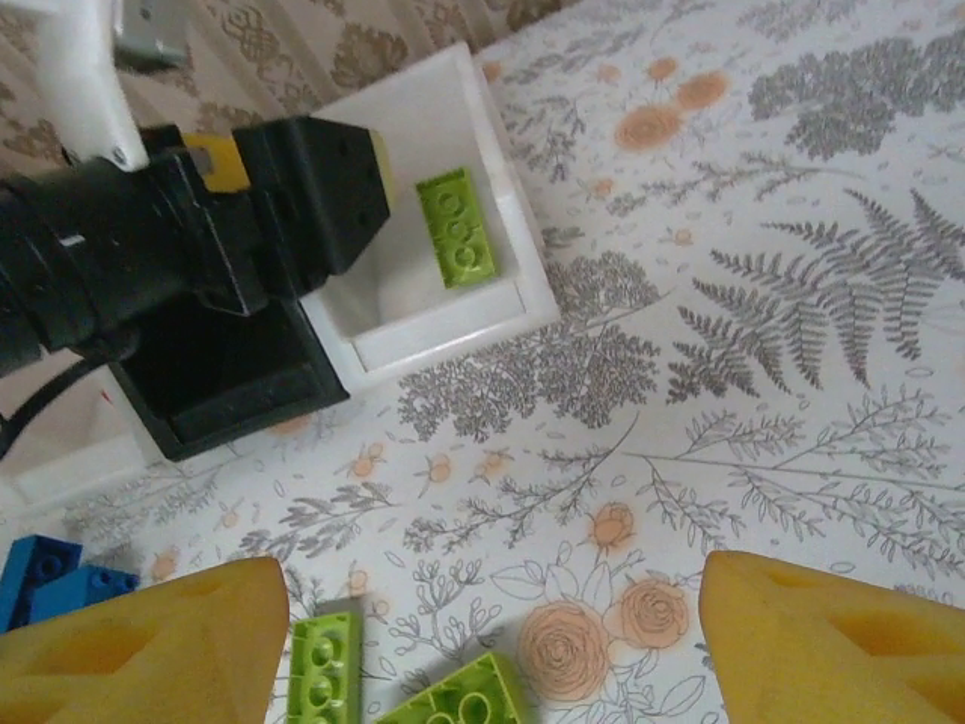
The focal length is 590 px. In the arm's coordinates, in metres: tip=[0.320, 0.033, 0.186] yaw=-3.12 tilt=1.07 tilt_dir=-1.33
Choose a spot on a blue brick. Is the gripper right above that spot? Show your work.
Blue brick: pixel (92, 584)
Where the gripper would land: (658, 679)
Gap right in the image ≈ -0.288 m
Gap up in the image ≈ 0.055 m
Image right, in the arm's axes = (cos(yaw), sin(yaw)) = (cos(-3.12), sin(-3.12)) = (-1.000, -0.022)
Image up, in the arm's axes = (-sin(yaw), cos(yaw)) = (0.022, -1.000)
Move = gap right * image right + gap up * image up = -0.288 * (-1.000, -0.022) + 0.055 * (0.022, -1.000) = (0.289, -0.049) m
New position = tip + move = (0.320, 0.033) + (0.289, -0.049) = (0.609, -0.016) m
Distance to move = sqrt(0.289^2 + (-0.049)^2) = 0.293 m
Lined up (within 0.02 m)? 0.293 >= 0.02, so no
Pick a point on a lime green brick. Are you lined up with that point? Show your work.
Lime green brick: pixel (450, 207)
Where the gripper would land: (658, 679)
Gap right in the image ≈ -0.069 m
Gap up in the image ≈ 0.241 m
Image right, in the arm's axes = (cos(yaw), sin(yaw)) = (cos(-3.12), sin(-3.12)) = (-1.000, -0.022)
Image up, in the arm's axes = (-sin(yaw), cos(yaw)) = (0.022, -1.000)
Move = gap right * image right + gap up * image up = -0.069 * (-1.000, -0.022) + 0.241 * (0.022, -1.000) = (0.074, -0.239) m
New position = tip + move = (0.320, 0.033) + (0.074, -0.239) = (0.394, -0.206) m
Distance to move = sqrt(0.074^2 + (-0.239)^2) = 0.250 m
Lined up (within 0.02 m)? 0.250 >= 0.02, so no
